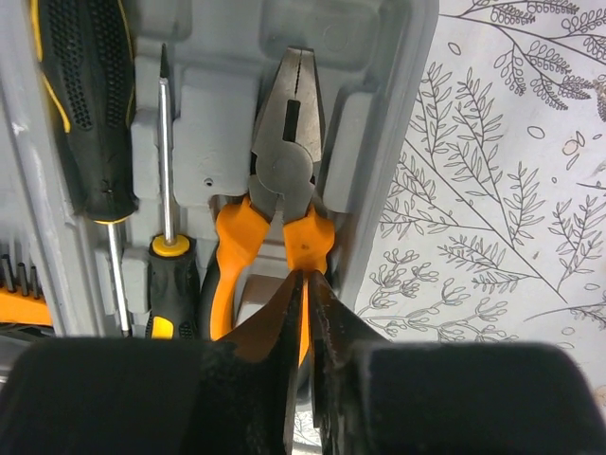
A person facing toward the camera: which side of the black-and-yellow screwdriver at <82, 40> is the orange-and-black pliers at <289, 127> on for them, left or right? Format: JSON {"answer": "left"}
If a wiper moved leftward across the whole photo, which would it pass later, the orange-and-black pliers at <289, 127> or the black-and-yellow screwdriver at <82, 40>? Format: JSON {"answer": "the black-and-yellow screwdriver"}
